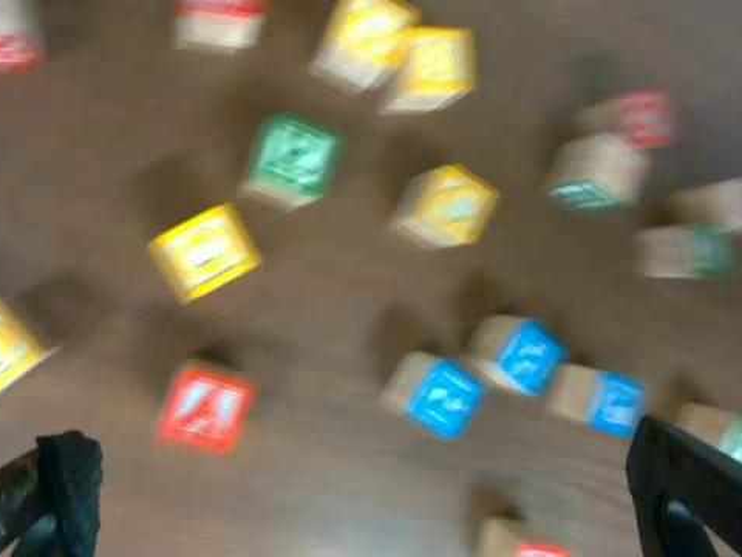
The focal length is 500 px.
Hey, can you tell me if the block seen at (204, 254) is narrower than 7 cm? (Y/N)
Y
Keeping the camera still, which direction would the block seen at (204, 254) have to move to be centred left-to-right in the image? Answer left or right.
right
